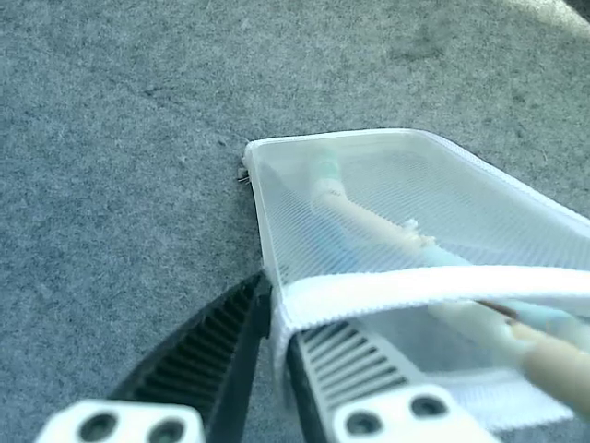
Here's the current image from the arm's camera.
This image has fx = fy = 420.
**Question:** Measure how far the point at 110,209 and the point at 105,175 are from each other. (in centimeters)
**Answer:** 2.3 centimeters

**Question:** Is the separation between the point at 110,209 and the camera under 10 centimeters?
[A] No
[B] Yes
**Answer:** [A]

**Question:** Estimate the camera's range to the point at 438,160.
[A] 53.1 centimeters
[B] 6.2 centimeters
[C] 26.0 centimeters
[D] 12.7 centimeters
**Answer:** [C]

